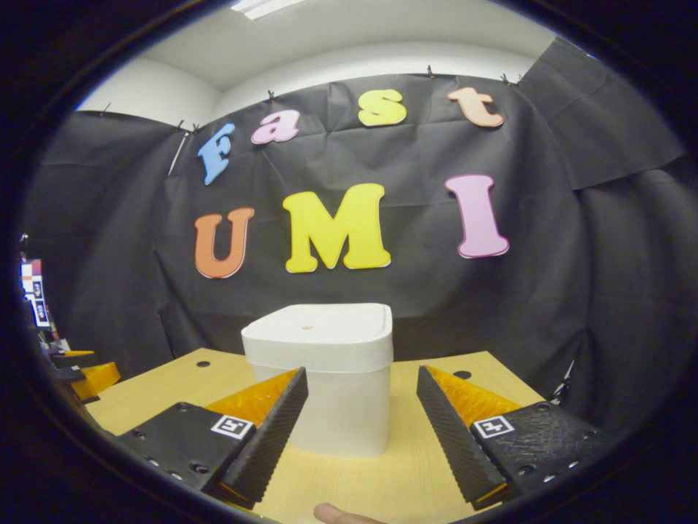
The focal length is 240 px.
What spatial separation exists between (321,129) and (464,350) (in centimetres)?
108.7

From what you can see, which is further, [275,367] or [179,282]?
[179,282]

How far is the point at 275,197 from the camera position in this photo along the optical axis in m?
0.817

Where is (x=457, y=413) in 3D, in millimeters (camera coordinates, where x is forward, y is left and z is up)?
(75, -48, -78)

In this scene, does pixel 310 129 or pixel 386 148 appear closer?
pixel 386 148

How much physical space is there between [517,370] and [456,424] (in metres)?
0.839

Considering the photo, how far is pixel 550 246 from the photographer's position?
0.558 metres

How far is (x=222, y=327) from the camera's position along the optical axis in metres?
0.828

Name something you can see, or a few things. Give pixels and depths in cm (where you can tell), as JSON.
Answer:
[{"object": "garbage bin", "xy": [326, 378], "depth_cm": 24.9}, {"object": "table", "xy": [406, 474]}]

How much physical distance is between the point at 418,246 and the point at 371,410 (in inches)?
21.96

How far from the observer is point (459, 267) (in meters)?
0.645

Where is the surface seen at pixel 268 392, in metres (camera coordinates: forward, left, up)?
(0.106, 0.047, -0.082)

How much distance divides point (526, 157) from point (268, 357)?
0.972 metres

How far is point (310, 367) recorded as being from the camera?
250mm

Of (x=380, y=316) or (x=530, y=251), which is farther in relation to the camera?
(x=530, y=251)

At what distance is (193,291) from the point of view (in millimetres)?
851

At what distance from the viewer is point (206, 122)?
96.6 centimetres

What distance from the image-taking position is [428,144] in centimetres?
70.2
